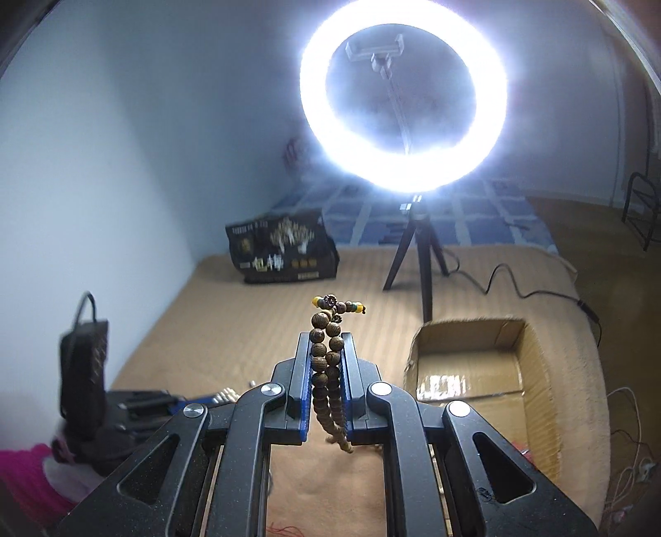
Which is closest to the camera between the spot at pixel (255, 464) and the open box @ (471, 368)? the spot at pixel (255, 464)
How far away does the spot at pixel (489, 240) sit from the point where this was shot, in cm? about 51.8 cm
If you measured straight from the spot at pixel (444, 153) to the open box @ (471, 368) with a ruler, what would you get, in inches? about 11.2 in
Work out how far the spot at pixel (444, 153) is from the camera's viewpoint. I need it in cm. about 26.6 cm
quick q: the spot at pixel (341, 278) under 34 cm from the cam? no
